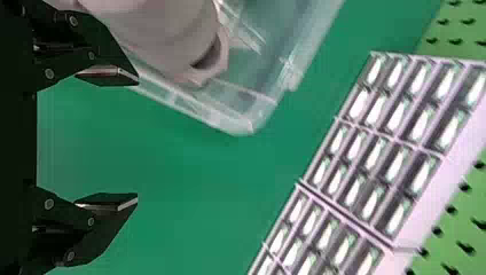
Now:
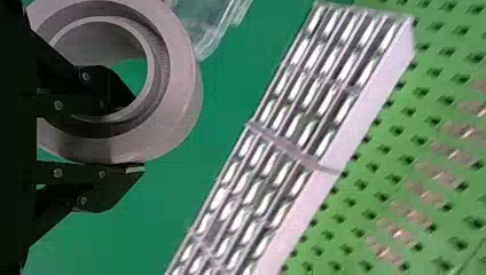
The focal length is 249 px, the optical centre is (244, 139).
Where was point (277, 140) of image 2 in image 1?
[335, 207]
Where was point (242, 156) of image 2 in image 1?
[292, 221]
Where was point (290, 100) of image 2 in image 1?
[349, 159]
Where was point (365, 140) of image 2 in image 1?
[449, 210]
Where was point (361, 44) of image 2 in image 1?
[438, 96]
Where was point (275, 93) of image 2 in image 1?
[330, 150]
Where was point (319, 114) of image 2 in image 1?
[387, 178]
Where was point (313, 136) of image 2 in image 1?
[382, 206]
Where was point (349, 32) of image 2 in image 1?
[420, 83]
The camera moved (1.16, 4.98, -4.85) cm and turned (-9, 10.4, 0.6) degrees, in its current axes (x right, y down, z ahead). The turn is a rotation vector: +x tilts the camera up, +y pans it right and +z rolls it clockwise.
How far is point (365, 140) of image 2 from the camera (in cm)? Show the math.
Same point in image 1: (449, 210)
Lens distortion: small
Without the rotation = (449, 210) rotated by (9, -10.4, -0.6) degrees = (378, 162)
Shift in y = 162 - 140 = 22 px
Pixels from centre = 162 - 139 = 23 px
Depth = (focal length * move down - pixels from centre * move ahead) / shift = (249 * 4.98 - 23 * (-4.85)) / 22 = (1240.02 - (-111.55)) / 22 = 1351.57 / 22 = 61.4 cm
